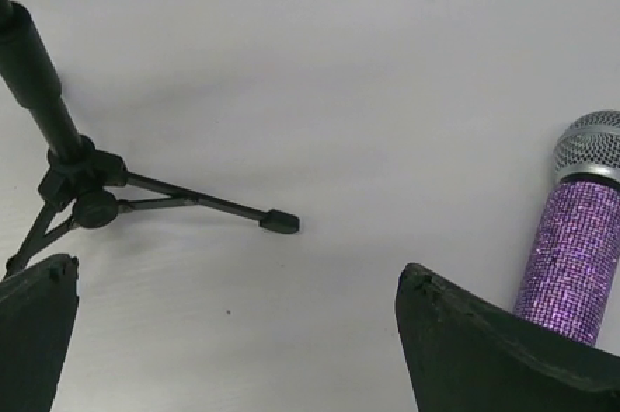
**Is it true that the purple glitter microphone is anywhere but the right half of the image?**
No

**Which gripper side, left or right, should face away from the purple glitter microphone for a sideways push, as the camera sees it?**
Left

